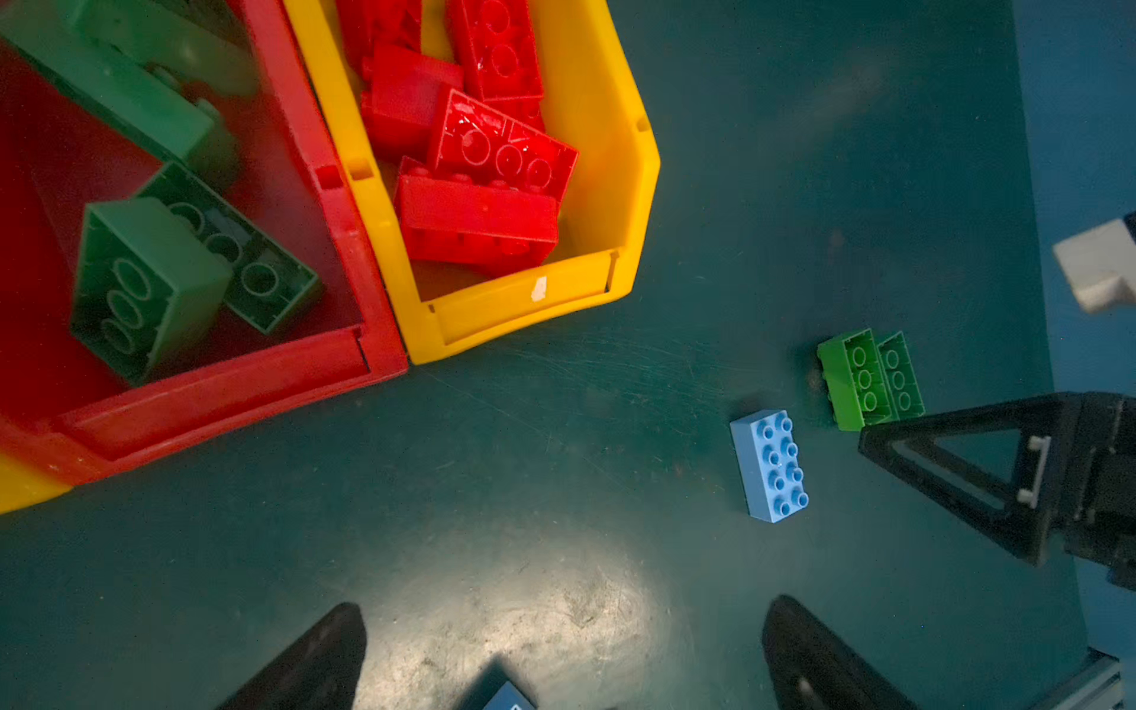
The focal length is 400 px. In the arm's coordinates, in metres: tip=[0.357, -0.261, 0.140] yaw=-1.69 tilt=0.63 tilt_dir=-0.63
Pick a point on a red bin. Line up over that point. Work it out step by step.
Red bin: pixel (215, 394)
Going straight down, the gripper lands at: (479, 492)
Gap right in the picture ≈ -0.099 m
Gap up in the picture ≈ 0.048 m
Picture right, in the arm's axes = (cos(yaw), sin(yaw)) = (cos(-1.69), sin(-1.69)) = (-0.119, -0.993)
Picture up, in the arm's axes = (-sin(yaw), cos(yaw)) = (0.993, -0.119)
Move = gap right · picture right + gap up · picture up = -0.099 · (-0.119, -0.993) + 0.048 · (0.993, -0.119) = (0.059, 0.093) m
Target = tip + move = (0.357, -0.261) + (0.059, 0.093) = (0.416, -0.168) m
Length of the move = √(0.059² + 0.093²) = 0.110 m
Lined up before the move (within 0.02 m)? 0.110 ≥ 0.02, so no
